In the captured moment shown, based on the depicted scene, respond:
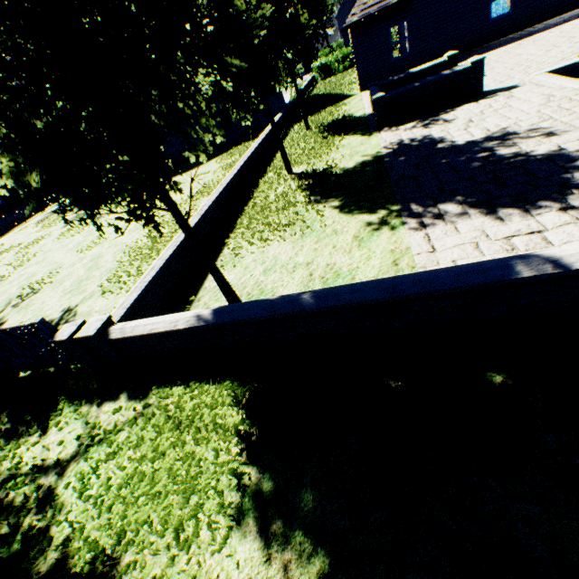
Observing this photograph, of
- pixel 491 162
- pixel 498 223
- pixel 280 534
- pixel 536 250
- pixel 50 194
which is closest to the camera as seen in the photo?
pixel 280 534

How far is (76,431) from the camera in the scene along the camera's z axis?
4.52m

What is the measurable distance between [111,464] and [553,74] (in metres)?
15.3

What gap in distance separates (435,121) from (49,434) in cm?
1268

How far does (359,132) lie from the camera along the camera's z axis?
1172 centimetres

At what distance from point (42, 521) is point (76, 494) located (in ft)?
1.35

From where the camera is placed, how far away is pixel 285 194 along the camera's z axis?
9.13 metres

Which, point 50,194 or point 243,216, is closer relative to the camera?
point 50,194

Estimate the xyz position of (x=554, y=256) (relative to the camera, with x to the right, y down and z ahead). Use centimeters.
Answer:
(259, -32, 284)

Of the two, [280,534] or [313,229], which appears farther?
[313,229]

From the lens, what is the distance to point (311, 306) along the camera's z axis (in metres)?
3.61

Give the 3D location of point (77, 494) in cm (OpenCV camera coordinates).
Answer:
(-262, 253, 357)

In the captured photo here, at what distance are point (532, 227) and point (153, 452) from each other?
20.6ft

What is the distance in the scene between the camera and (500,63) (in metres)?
12.2

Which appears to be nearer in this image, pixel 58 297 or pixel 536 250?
pixel 536 250

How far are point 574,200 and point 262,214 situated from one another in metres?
6.60

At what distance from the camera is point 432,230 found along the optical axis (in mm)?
5211

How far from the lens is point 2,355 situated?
6.02 metres

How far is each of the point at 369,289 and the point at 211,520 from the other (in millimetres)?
2913

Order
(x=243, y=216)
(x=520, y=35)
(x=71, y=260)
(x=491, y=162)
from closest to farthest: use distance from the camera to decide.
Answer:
(x=491, y=162) < (x=243, y=216) < (x=71, y=260) < (x=520, y=35)

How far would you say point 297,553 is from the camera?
8.16 ft

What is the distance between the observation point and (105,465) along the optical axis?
385cm

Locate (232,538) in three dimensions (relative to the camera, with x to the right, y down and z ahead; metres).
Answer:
(-0.53, 2.35, 2.73)
